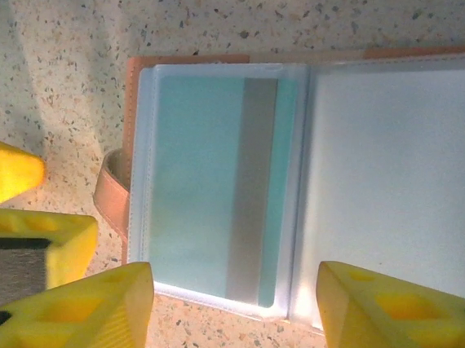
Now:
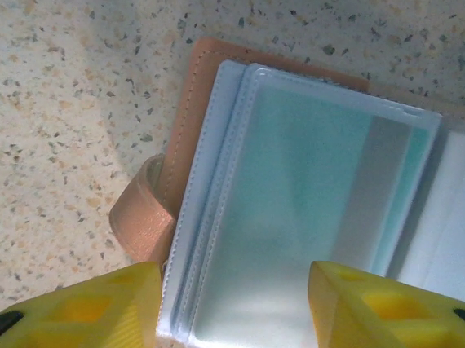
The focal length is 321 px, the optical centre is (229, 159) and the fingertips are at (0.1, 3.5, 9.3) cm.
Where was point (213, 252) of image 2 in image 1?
[150, 206]
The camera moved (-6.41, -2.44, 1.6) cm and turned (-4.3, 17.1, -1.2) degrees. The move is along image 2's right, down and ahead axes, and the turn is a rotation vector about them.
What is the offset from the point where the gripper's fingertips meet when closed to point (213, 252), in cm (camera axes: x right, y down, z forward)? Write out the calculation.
Same point in image 1: (150, 206)
Lens distortion: small
With the camera's turn undone = (150, 206) rotated by (4.3, -17.1, 1.2) degrees = (37, 183)
Disparity in x = 37 - 213 = -176 px
Pixels from centre = 37 - 229 = -192 px
Depth = (focal length * move right - pixels from centre * move ahead) / disparity = (321 * (-6.41) - (-192) * 1.6) / (-176) = (-2057.61 - (-307.2)) / (-176) = -1750.41 / (-176) = 9.9 cm
Right of the camera = (x - centre x) * depth / focal length = (213 - 229) * 9.9 / 321 = -0.5 cm
Down from the camera = (y - centre y) * depth / focal length = (252 - 159) * 9.9 / 321 = 2.9 cm
Offset = (right, down, depth) - fingertips = (-0.5, 2.9, 9.9) - (0.1, 3.5, 9.3) = (-0.6, -0.6, 0.6) cm
Would closing now pinch that exact spot? maybe
